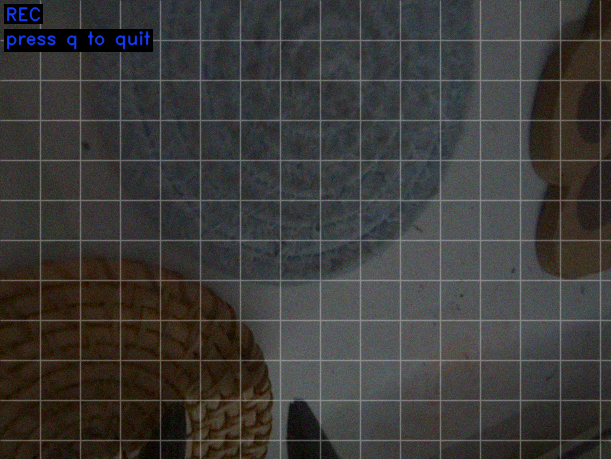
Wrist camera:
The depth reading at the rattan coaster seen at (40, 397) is 68 millimeters.
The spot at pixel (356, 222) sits 107 millimeters from the camera.
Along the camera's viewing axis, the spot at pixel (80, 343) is 71 millimeters out.
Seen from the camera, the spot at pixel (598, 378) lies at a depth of 228 millimeters.
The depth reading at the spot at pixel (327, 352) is 121 millimeters.
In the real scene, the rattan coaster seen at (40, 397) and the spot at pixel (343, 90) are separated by 104 millimeters, point to point.
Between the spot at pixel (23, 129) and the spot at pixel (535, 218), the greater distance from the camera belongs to the spot at pixel (535, 218).
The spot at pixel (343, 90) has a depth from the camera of 95 millimeters.
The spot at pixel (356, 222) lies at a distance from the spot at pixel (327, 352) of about 44 millimeters.
